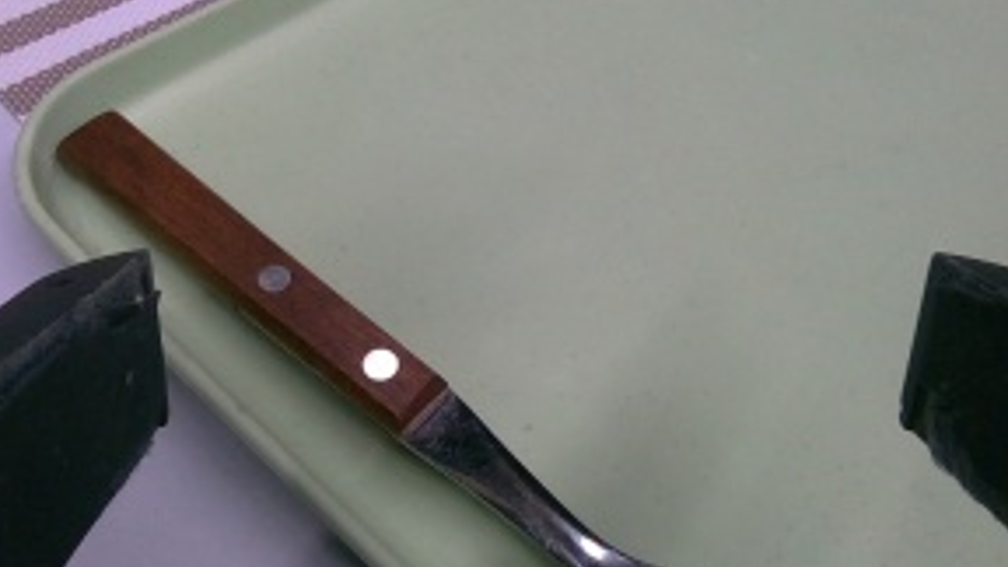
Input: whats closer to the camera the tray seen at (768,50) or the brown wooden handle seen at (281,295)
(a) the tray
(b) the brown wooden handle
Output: (b) the brown wooden handle
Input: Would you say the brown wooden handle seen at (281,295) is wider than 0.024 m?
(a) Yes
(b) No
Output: (b) No
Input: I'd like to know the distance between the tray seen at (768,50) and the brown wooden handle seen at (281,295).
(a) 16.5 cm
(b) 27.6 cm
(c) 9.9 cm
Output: (a) 16.5 cm
